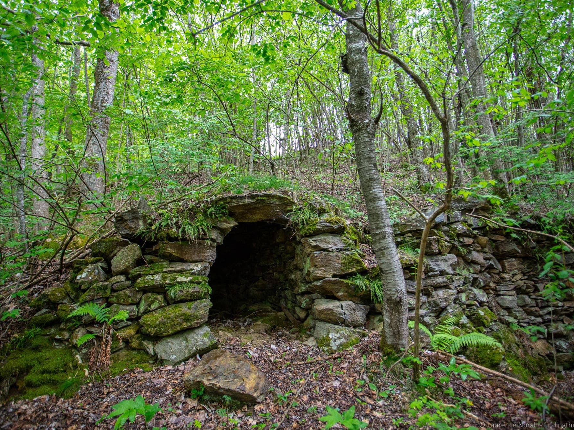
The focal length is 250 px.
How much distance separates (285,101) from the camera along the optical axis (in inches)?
284

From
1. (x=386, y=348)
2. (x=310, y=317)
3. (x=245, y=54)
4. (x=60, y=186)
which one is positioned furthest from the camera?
(x=60, y=186)

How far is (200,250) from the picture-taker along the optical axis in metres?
4.42

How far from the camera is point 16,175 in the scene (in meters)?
4.57

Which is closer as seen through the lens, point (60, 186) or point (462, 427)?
point (462, 427)

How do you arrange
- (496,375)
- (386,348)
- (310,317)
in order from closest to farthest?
(496,375) < (386,348) < (310,317)

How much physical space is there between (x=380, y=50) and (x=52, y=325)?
525 centimetres

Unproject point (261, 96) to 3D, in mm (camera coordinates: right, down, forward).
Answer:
(-633, -3105, 6659)

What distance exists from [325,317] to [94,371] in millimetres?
3248

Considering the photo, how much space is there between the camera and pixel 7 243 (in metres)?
3.83

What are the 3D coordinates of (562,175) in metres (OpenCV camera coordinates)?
(4.75, -0.68, 4.15)

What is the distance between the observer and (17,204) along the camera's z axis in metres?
4.44

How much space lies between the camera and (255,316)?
5605 millimetres

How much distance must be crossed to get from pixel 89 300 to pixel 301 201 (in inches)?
144

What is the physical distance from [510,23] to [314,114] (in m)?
7.75

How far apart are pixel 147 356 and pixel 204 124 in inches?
177

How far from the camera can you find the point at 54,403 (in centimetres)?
298

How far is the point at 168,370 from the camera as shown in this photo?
3463mm

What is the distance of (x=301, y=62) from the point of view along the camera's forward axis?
16.7ft

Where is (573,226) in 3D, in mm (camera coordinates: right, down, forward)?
(5904, 245, 4951)

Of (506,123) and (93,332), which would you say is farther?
(506,123)

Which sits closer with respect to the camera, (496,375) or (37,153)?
(496,375)

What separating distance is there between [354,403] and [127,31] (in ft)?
20.8
